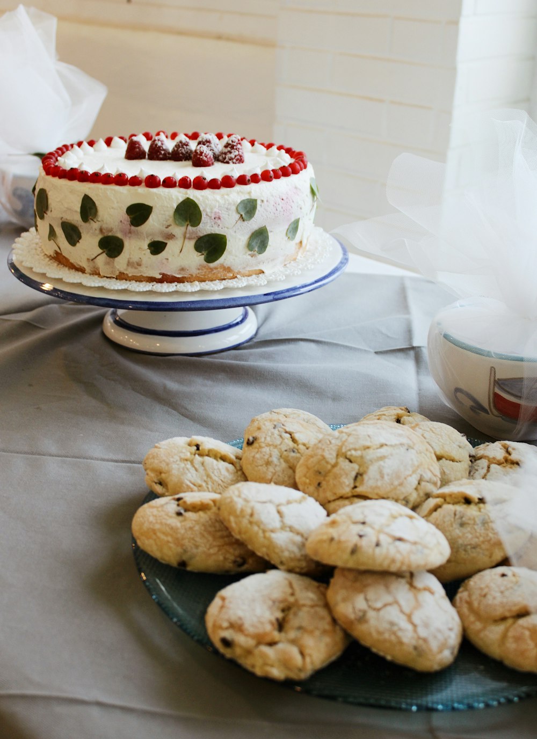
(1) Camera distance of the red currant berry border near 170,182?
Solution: 96.8 cm
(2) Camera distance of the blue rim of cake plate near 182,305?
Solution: 94.6 cm
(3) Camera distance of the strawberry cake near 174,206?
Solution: 96.3 cm
